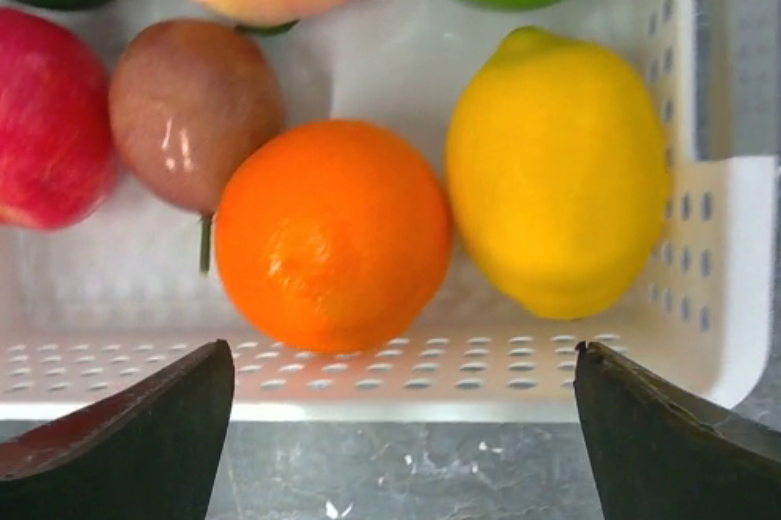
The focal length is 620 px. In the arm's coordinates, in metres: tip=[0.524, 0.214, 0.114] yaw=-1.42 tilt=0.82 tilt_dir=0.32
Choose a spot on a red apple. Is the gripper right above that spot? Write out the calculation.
Red apple: at (8, 136)
Going straight down, the gripper lands at: (443, 303)
Offset right in the image ≈ -0.130 m
Offset up in the image ≈ 0.058 m
Image right, in the arm's axes = (cos(yaw), sin(yaw)) = (cos(-1.42), sin(-1.42)) = (0.150, -0.989)
Image up, in the arm's axes = (-sin(yaw), cos(yaw)) = (0.989, 0.150)
Move = offset right · image right + offset up · image up = -0.130 · (0.150, -0.989) + 0.058 · (0.989, 0.150) = (0.038, 0.137) m
New position = tip + move = (0.524, 0.214) + (0.038, 0.137) = (0.562, 0.351) m
Length of the move = √(0.038² + 0.137²) = 0.142 m
Lined up (within 0.02 m)? 0.142 ≥ 0.02, so no
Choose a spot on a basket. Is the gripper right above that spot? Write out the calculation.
Basket: at (37, 325)
Going straight down, the gripper lands at: (443, 303)
Offset right in the image ≈ -0.185 m
Offset up in the image ≈ -0.015 m
Image right, in the arm's axes = (cos(yaw), sin(yaw)) = (cos(-1.42), sin(-1.42)) = (0.150, -0.989)
Image up, in the arm's axes = (-sin(yaw), cos(yaw)) = (0.989, 0.150)
Move = offset right · image right + offset up · image up = -0.185 · (0.150, -0.989) + (-0.015) · (0.989, 0.150) = (-0.043, 0.181) m
New position = tip + move = (0.524, 0.214) + (-0.043, 0.181) = (0.481, 0.395) m
Length of the move = √((-0.043)² + 0.181²) = 0.186 m
Lined up (within 0.02 m)? 0.186 ≥ 0.02, so no
